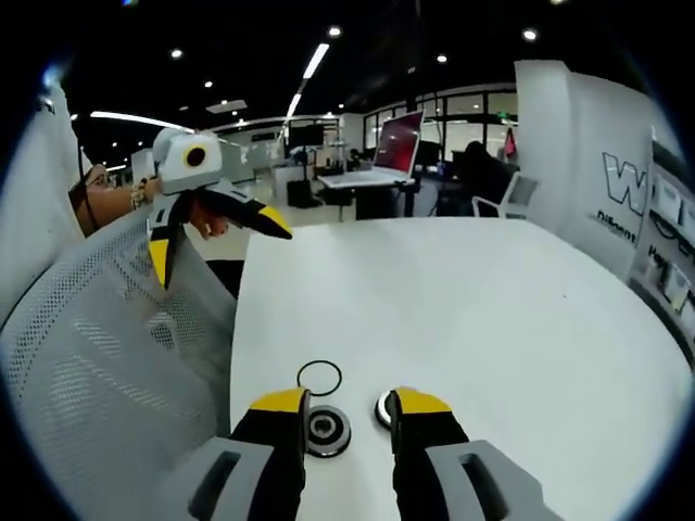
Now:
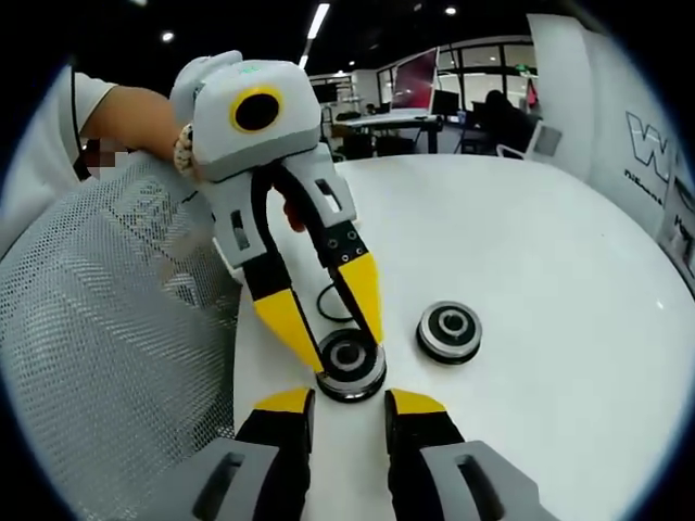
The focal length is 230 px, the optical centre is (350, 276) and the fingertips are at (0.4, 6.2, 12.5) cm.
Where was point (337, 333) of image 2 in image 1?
[314, 409]
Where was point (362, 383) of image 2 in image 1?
[334, 447]
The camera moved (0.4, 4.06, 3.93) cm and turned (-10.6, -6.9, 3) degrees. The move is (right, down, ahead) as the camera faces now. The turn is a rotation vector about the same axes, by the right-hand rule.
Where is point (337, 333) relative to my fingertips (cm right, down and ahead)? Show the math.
Same point in image 1: (314, 409)
Lens distortion: too large to triangulate
Depth ≈ 13.8 cm
Right of the camera = (x - centre x) × depth / focal length = (337 - 350) × 13.8 / 230 = -0.8 cm
Down from the camera = (y - centre y) × depth / focal length = (333 - 276) × 13.8 / 230 = 3.4 cm
From the fingertips = (right, down, depth) - fingertips = (-0.8, 3.4, 13.8) - (0.4, 6.2, 12.5) = (-1.2, -2.8, 1.3) cm
Is that point where the fingertips would close? no
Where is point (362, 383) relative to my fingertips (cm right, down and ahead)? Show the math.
Same point in image 1: (334, 447)
Lens distortion: too large to triangulate
Depth ≈ 11.3 cm
Right of the camera ≈ 0.7 cm
Down from the camera ≈ 5.7 cm
From the fingertips = (right, down, depth) - fingertips = (0.7, 5.7, 11.3) - (0.4, 6.2, 12.5) = (0.3, -0.5, -1.2) cm
Is that point where the fingertips would close? yes
